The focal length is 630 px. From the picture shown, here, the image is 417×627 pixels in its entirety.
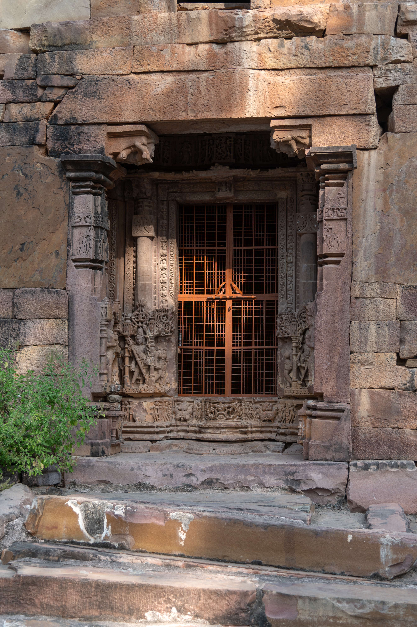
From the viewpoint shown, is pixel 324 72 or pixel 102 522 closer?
pixel 102 522

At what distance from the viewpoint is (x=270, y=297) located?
779 cm

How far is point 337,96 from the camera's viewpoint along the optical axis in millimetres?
6203

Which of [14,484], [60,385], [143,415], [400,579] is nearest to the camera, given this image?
[400,579]

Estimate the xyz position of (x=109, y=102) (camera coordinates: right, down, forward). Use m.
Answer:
(-1.03, -2.18, 6.54)

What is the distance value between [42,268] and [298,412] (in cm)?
305

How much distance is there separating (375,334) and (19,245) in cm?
374

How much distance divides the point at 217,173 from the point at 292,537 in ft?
15.3

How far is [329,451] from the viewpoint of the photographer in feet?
19.8

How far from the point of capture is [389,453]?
5.96 metres

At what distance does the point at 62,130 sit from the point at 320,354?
353cm

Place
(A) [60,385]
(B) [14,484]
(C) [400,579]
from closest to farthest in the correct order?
(C) [400,579] → (B) [14,484] → (A) [60,385]

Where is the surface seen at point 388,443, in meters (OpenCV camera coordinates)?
(1.70, 1.23, 5.98)

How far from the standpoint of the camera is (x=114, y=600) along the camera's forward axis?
4012mm

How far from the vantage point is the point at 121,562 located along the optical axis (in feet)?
14.5

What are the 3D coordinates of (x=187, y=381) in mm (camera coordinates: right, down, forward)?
(-257, 840, 7840)

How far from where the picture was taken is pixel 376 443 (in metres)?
6.00

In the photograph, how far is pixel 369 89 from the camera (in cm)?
616

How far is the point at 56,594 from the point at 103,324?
303 centimetres

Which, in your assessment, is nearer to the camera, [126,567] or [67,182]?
[126,567]

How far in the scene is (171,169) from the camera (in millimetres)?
7938

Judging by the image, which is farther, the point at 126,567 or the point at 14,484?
the point at 14,484

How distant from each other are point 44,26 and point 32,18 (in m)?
0.24
